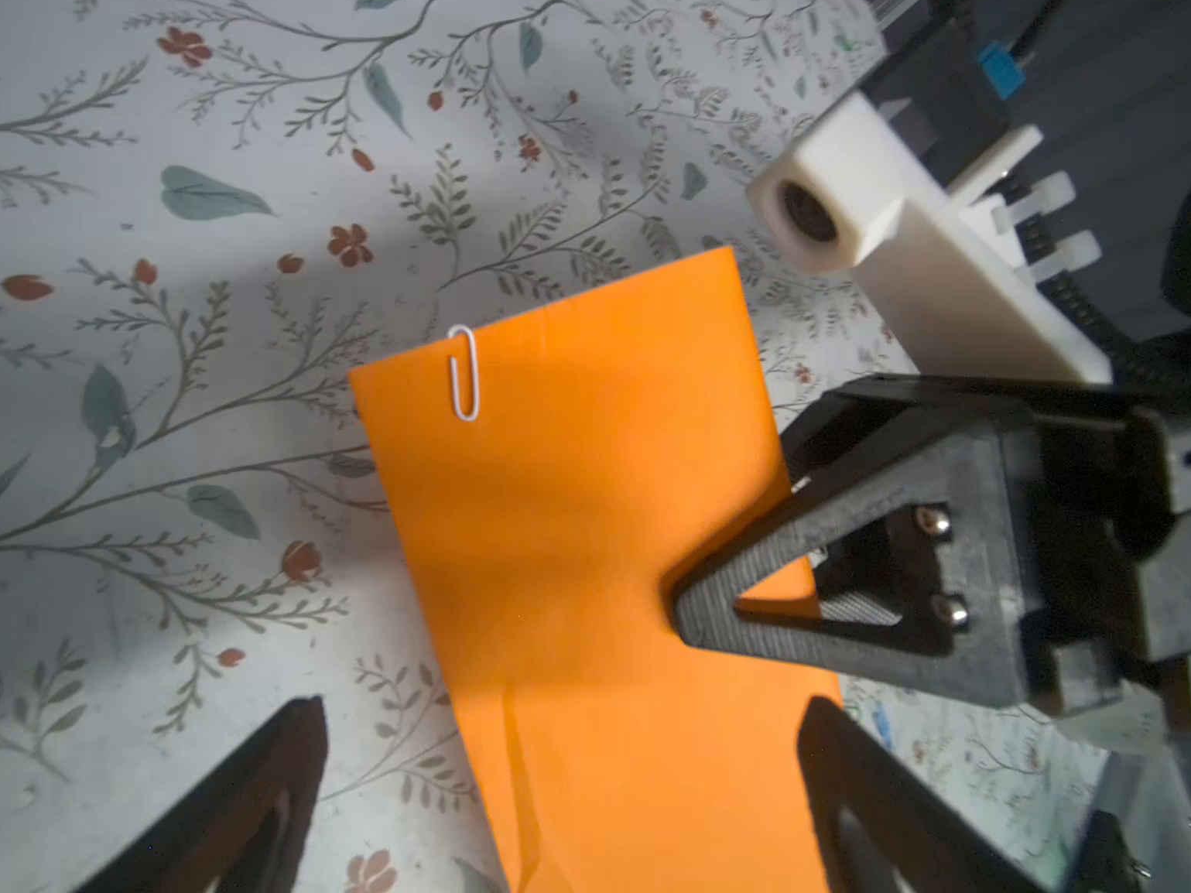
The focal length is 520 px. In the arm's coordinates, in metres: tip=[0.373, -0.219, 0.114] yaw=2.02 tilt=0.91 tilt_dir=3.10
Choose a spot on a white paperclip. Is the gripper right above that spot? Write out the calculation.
White paperclip: pixel (463, 374)
Spot straight below the gripper: (458, 687)
Offset right in the image ≈ -0.011 m
Offset up in the image ≈ 0.071 m
Image right, in the arm's axes = (cos(yaw), sin(yaw)) = (cos(2.02), sin(2.02)) = (-0.434, 0.901)
Image up, in the arm's axes = (-sin(yaw), cos(yaw)) = (-0.901, -0.434)
Move = offset right · image right + offset up · image up = -0.011 · (-0.434, 0.901) + 0.071 · (-0.901, -0.434) = (-0.059, -0.041) m
Goal = tip + move = (0.373, -0.219) + (-0.059, -0.041) = (0.314, -0.260) m
Length of the move = √((-0.059)² + (-0.041)²) = 0.072 m
Lined up (within 0.02 m)? 0.072 ≥ 0.02, so no
